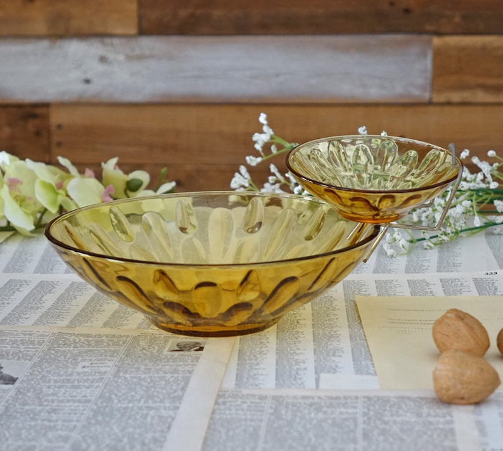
Estimate the distance from the camera to the large amber glass bowl near (212, 255). Tell me briefly.

95.0 centimeters or so.

